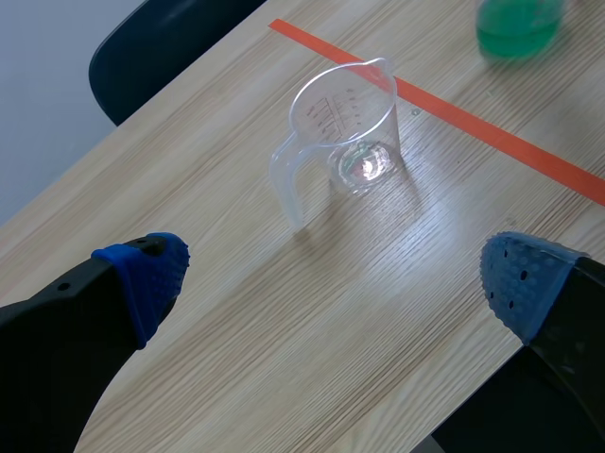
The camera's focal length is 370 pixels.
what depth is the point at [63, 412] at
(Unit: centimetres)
7.0 cm
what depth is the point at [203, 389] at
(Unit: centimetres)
32.7 cm
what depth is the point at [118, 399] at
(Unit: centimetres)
35.3 cm
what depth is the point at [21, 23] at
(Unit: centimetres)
68.3 cm
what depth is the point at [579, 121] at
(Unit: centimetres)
31.4 cm
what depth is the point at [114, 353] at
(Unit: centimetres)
8.4 cm
